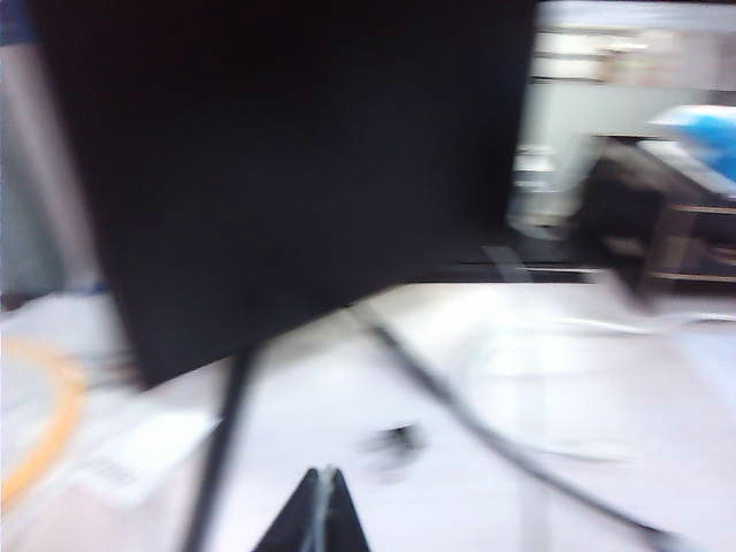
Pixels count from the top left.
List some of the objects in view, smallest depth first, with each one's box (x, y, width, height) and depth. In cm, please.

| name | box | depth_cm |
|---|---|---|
| orange ring | [1, 338, 84, 170] | 28.5 |
| black monitor | [31, 0, 504, 384] | 29.8 |
| white paper label | [78, 411, 139, 96] | 31.3 |
| black cable | [182, 352, 70, 200] | 32.2 |

